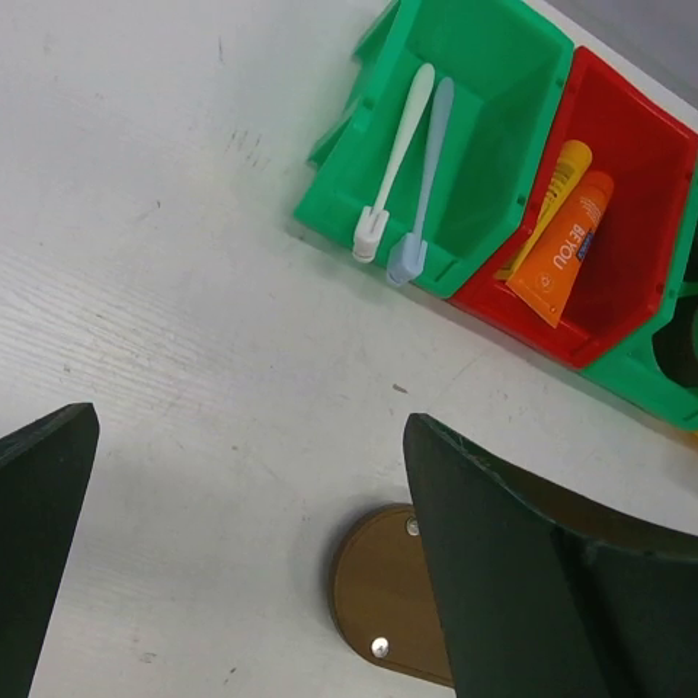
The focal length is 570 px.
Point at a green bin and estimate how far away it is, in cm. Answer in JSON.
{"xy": [503, 58], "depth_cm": 38.7}
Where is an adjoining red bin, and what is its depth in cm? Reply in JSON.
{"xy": [663, 138], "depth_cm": 40.0}
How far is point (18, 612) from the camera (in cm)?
10.6
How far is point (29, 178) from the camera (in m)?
0.329
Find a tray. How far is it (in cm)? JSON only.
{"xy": [387, 596], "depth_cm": 35.2}
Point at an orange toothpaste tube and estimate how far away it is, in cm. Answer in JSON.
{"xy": [564, 247], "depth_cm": 39.4}
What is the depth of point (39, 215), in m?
0.330
